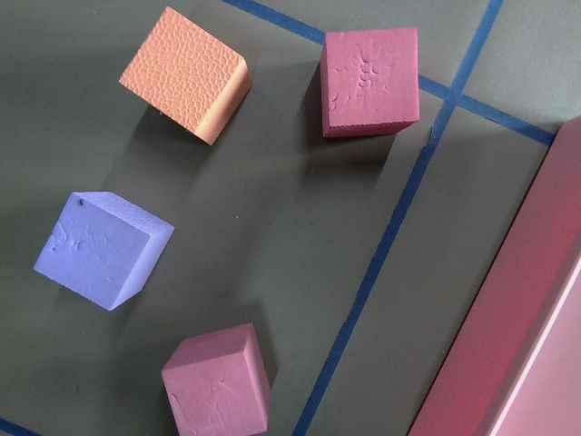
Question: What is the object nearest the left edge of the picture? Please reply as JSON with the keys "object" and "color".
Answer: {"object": "cube", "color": "light purple"}

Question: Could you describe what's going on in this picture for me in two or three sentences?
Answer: Several colored blocks with slightly dented surfaces are spread out on a dark grey surface marked with blue lines. Part of a larger pink object with a straight raised edge comes into view on the right.

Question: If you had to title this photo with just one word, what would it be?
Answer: Blocks

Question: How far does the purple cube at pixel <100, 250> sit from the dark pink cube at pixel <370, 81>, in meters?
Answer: about 0.213 metres

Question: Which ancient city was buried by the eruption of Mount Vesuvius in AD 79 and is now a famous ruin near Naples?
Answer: Pompeii

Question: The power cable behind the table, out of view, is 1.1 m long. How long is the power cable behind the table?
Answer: The power cable is 1.1 m long.

